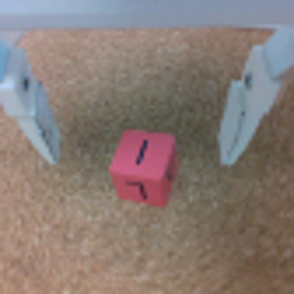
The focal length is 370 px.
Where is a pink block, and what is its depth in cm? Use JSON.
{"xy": [141, 166], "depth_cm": 22.6}
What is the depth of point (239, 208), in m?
0.24
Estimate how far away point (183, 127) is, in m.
0.29
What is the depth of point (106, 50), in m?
0.36
